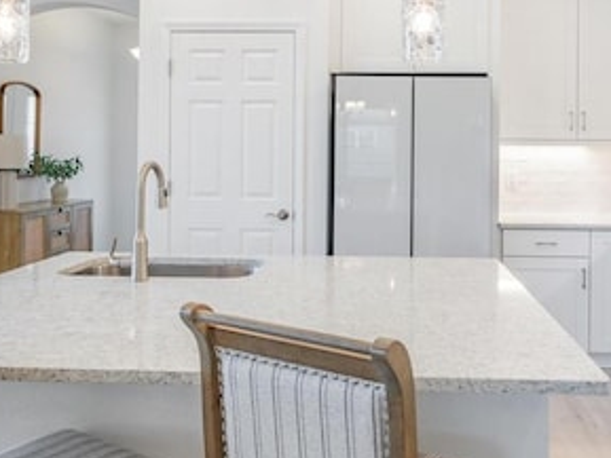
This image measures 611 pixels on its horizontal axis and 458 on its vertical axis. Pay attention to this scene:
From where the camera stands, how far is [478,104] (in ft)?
12.2

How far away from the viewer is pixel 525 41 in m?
4.16

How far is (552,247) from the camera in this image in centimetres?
401

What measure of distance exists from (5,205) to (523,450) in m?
4.93

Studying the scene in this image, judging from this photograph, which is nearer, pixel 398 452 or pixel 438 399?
pixel 398 452

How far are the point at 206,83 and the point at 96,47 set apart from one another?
3.93 meters

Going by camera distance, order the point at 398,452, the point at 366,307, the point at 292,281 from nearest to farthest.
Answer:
the point at 398,452, the point at 366,307, the point at 292,281

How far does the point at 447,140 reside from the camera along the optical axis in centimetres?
374

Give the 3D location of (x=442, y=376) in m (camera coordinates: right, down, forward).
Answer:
(0.25, 0.27, 1.26)

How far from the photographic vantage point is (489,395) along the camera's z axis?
154 cm

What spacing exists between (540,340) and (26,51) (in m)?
1.74

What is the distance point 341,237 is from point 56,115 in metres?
3.99

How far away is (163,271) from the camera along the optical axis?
2.69 meters

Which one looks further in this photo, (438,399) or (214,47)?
(214,47)

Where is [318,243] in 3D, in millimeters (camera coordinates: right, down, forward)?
(85, 79, 4031)

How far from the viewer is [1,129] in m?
5.72

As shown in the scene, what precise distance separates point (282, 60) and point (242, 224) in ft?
3.21

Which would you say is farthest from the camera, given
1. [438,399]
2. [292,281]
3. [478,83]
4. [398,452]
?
[478,83]

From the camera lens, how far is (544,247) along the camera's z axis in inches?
158

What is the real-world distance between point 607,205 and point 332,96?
2.04 metres

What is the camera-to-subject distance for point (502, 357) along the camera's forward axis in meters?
1.36

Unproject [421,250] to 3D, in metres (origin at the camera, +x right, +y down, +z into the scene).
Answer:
(0.65, 0.11, 3.81)

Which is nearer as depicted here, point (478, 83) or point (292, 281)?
point (292, 281)
